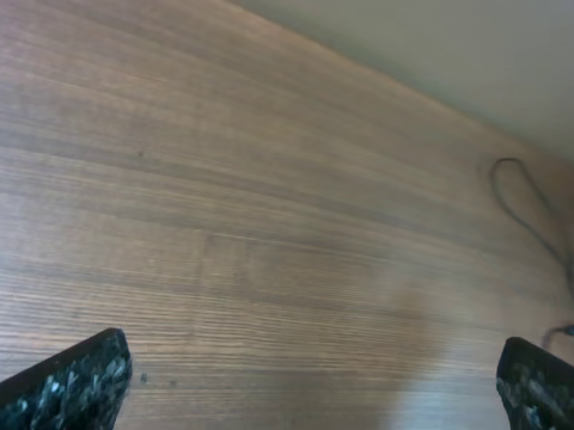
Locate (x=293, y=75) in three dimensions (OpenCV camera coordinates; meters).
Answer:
(0.008, -0.159, 0.443)

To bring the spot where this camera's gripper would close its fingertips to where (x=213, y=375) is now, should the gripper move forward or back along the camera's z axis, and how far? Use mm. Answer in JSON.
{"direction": "forward", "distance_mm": 191}

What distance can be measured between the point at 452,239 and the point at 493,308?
0.095 m

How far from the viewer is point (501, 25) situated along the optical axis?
46.0 cm

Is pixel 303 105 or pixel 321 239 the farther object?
pixel 303 105

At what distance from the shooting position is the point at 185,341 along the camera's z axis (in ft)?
0.942

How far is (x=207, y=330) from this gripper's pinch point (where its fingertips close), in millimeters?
219

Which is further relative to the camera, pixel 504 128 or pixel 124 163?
pixel 504 128

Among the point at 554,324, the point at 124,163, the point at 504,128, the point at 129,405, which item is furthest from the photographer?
the point at 504,128

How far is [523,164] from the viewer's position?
1.993ft

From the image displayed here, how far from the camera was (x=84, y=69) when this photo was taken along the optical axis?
33.6 centimetres

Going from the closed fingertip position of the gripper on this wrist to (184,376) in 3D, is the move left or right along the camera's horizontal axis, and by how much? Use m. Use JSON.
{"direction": "left", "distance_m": 0.078}

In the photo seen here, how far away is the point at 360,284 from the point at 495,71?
38.6 centimetres

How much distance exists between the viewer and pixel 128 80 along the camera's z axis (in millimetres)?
350

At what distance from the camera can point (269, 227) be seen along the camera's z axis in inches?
13.92

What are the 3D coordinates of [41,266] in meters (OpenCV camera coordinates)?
(-0.161, 0.034, 0.268)

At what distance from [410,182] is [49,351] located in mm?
387

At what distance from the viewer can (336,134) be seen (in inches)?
17.25

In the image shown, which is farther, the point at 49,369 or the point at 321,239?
the point at 321,239

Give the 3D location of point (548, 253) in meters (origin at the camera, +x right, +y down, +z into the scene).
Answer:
(0.387, 0.058, 0.540)

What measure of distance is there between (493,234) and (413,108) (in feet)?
0.671

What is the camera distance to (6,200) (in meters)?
0.275

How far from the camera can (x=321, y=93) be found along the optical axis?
0.452 metres

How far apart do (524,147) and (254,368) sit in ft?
1.951

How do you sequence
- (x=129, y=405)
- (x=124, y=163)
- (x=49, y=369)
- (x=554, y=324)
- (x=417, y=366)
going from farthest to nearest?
(x=554, y=324)
(x=417, y=366)
(x=124, y=163)
(x=129, y=405)
(x=49, y=369)

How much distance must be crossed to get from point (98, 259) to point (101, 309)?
36 mm

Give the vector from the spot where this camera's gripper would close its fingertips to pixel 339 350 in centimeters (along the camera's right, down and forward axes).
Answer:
(3.9, 8.5, 24.1)
